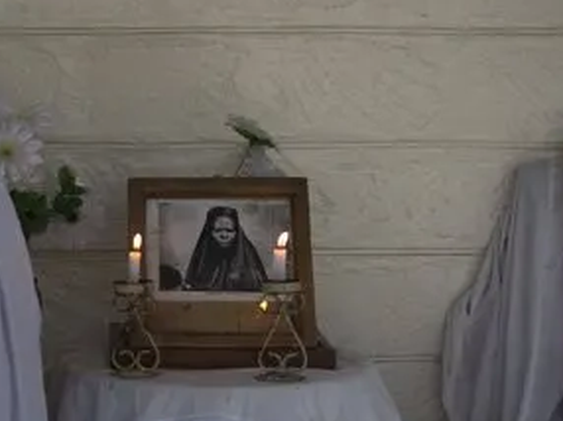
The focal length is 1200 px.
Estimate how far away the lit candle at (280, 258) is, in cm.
234.2
